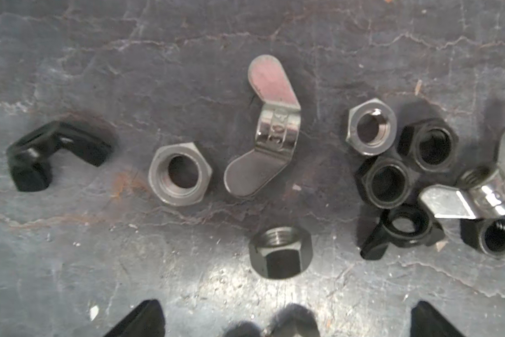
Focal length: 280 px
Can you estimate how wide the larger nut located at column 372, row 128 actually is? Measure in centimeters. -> 2.1 cm
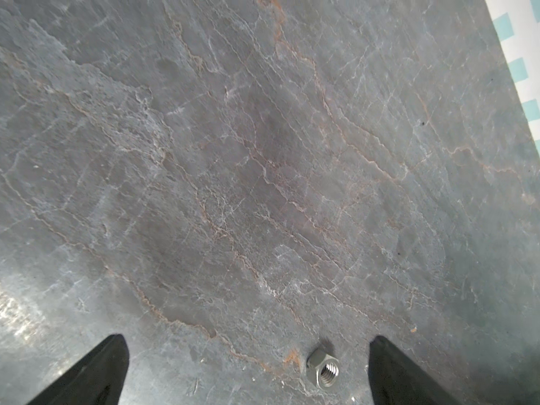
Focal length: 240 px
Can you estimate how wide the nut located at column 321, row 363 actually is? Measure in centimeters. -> 2.8 cm
